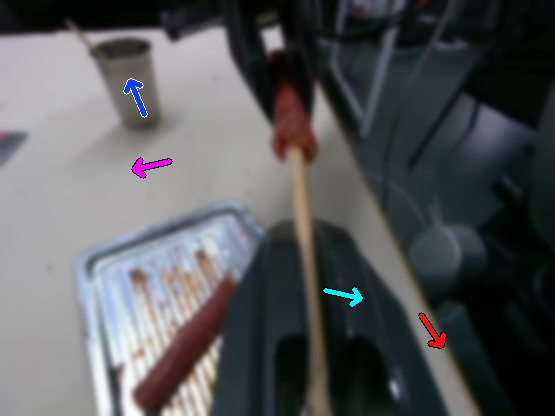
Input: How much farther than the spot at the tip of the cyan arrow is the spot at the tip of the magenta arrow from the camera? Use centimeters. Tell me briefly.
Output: That's about 28.1cm.
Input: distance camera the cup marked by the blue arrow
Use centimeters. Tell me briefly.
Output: Approximately 35.9cm.
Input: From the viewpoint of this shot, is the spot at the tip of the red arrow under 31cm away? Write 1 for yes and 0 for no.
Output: 1
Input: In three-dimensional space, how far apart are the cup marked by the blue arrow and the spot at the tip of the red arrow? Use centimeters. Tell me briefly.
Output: roughly 37.3cm
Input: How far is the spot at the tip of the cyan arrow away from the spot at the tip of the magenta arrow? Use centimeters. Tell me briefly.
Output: roughly 32.7cm
